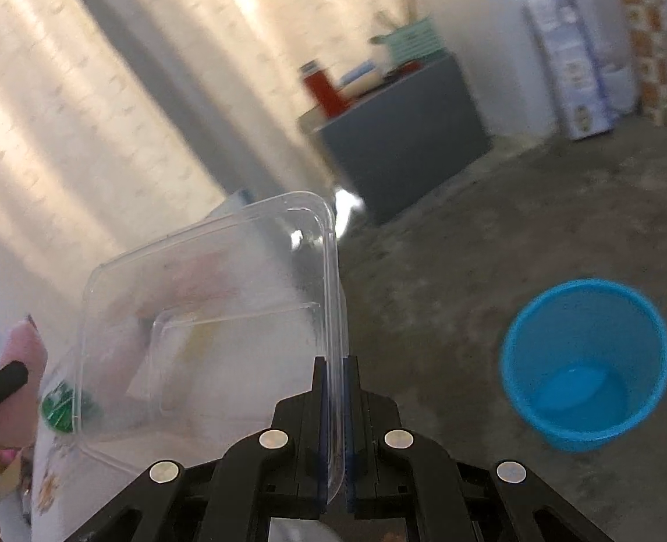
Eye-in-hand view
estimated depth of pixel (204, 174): 49.5 inches.
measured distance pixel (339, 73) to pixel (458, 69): 18.1 inches.
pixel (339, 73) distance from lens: 48.6 inches.
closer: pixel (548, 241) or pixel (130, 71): Pixel (548, 241).
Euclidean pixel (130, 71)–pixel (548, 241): 56.6 inches.
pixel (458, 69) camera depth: 39.8 inches.
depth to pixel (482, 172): 44.9 inches.
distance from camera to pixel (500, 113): 44.9 inches.
